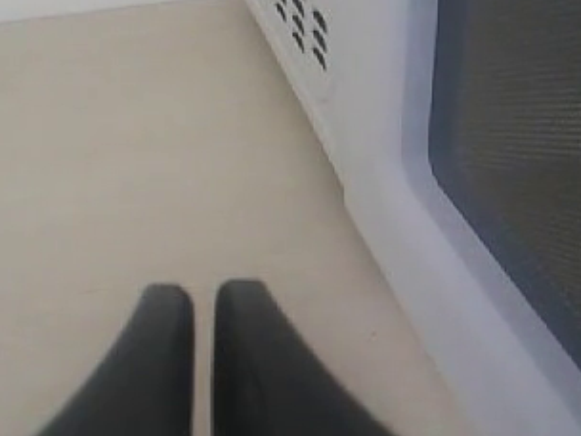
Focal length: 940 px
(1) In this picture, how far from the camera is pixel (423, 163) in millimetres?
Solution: 382
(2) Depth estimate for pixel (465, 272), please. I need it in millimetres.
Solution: 344
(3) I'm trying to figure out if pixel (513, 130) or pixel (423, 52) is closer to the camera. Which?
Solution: pixel (513, 130)
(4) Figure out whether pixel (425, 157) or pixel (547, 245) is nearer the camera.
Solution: pixel (547, 245)
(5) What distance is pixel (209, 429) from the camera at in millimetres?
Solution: 114
